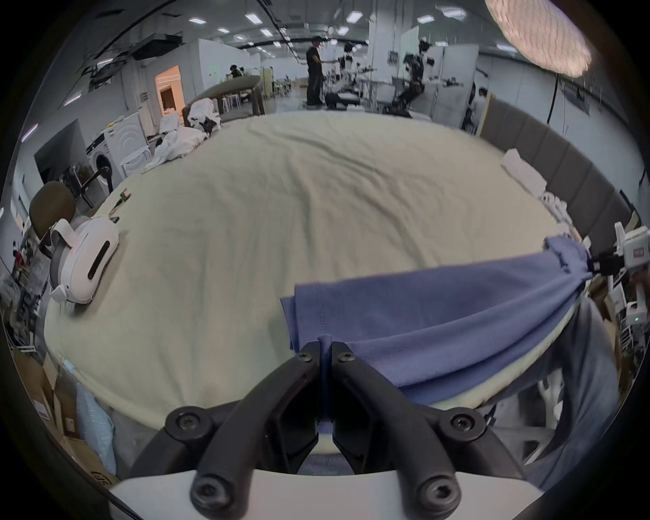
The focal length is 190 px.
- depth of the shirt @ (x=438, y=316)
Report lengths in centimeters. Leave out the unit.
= 15
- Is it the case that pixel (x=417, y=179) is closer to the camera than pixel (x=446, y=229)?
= No
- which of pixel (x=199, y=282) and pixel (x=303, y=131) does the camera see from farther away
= pixel (x=303, y=131)
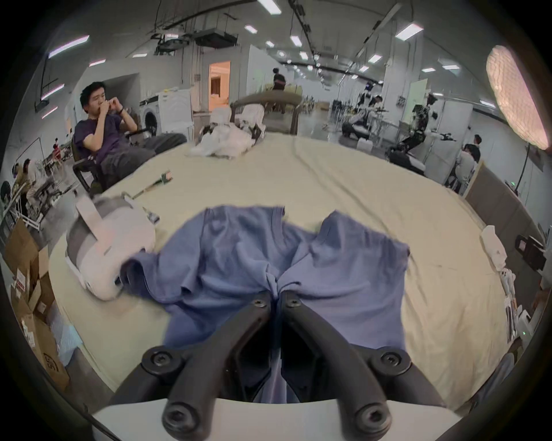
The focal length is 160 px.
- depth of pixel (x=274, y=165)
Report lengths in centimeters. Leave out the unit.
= 52
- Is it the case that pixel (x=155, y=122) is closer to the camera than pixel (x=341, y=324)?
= No
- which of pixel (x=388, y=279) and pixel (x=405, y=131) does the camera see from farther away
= pixel (x=405, y=131)
